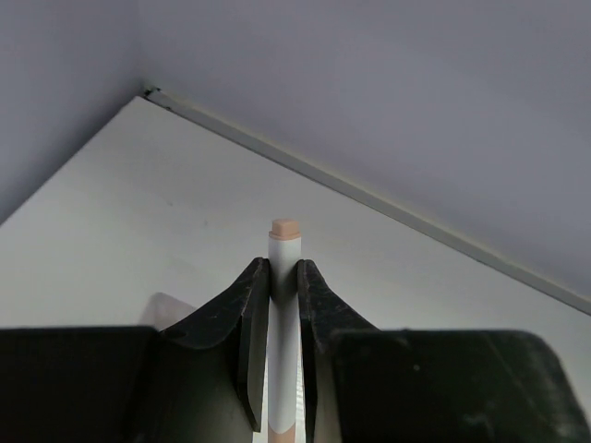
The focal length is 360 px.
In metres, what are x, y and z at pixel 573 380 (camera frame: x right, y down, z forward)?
(0.365, 0.204, 0.473)

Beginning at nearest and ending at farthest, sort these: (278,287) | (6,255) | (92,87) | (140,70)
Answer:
(278,287) → (6,255) → (92,87) → (140,70)

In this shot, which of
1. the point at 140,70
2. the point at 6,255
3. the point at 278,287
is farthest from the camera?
the point at 140,70

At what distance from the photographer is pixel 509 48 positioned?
343mm

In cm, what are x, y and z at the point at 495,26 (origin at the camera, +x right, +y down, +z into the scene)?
(18.4, -18.7, 33.3)

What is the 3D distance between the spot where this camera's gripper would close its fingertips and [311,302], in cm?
5.5

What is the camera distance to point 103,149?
0.454 meters

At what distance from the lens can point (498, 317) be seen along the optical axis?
0.490 m

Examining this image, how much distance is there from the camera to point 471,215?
0.526m

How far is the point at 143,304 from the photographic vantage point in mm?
377

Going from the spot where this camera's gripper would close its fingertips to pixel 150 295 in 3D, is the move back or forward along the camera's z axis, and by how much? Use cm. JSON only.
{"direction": "forward", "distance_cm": 23.4}

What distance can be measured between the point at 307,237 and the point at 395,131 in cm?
17.9

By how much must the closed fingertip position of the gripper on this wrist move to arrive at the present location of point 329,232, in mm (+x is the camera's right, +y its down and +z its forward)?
(47, -9, 336)

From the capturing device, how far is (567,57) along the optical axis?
332 mm

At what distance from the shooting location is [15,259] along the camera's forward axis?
14.30 inches

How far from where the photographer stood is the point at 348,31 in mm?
388

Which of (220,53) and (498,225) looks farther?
(498,225)

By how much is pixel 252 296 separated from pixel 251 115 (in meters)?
0.472

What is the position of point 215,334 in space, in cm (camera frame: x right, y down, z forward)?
(-1.7, 2.2, 7.4)

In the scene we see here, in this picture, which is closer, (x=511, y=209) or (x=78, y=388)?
(x=78, y=388)

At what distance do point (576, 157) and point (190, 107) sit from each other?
0.511 meters

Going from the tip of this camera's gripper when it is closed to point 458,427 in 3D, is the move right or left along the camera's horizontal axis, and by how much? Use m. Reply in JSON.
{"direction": "right", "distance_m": 0.019}

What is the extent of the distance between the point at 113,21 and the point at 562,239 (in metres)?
0.650

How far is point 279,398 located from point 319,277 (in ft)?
0.230

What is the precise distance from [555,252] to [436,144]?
25.4 cm

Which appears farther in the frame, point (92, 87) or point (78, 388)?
point (92, 87)

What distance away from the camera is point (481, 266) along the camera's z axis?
529mm
